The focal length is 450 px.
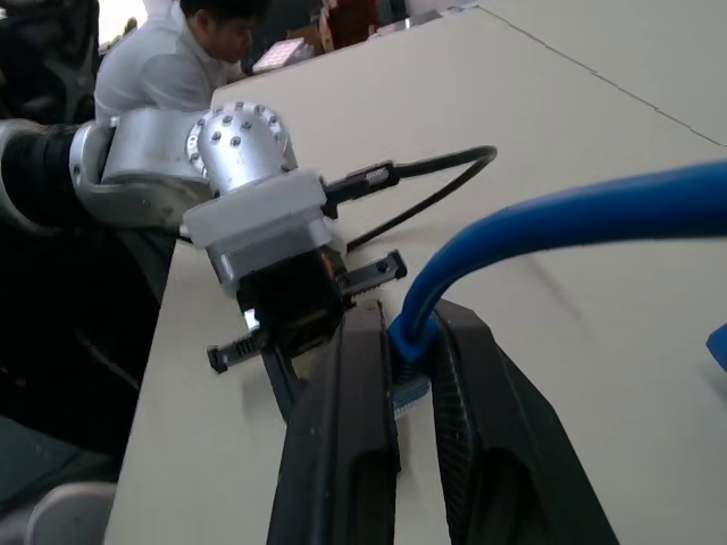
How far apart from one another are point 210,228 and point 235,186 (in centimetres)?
5.6

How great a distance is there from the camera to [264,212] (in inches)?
6.61

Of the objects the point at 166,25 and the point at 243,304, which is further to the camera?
the point at 166,25

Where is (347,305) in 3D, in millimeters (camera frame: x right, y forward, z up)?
(-5, 210, -15)

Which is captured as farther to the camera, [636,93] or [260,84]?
[260,84]

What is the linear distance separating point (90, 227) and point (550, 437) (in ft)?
1.035

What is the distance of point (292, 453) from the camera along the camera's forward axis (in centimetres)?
6.1

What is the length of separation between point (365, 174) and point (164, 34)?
105.2 centimetres

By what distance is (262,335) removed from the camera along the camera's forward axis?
0.659ft

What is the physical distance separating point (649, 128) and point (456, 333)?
0.340 metres

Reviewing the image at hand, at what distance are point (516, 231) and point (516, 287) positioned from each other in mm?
214

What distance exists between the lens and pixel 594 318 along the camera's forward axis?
231 millimetres

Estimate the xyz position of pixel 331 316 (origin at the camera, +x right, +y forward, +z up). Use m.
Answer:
(-0.012, 0.201, -0.019)

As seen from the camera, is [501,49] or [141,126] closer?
[141,126]

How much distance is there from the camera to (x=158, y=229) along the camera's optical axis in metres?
0.284

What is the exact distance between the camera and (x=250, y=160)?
22.4 cm

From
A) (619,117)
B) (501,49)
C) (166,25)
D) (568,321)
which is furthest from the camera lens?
(166,25)

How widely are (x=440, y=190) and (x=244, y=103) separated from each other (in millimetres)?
143

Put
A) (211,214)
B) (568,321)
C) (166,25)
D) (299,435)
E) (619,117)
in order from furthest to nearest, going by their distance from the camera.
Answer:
(166,25), (619,117), (568,321), (211,214), (299,435)

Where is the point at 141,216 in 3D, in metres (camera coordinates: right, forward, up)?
(-0.131, 0.271, 0.035)

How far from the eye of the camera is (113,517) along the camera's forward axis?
0.225 meters

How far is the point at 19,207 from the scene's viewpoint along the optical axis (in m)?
0.288

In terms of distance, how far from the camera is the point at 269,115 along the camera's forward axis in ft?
0.819
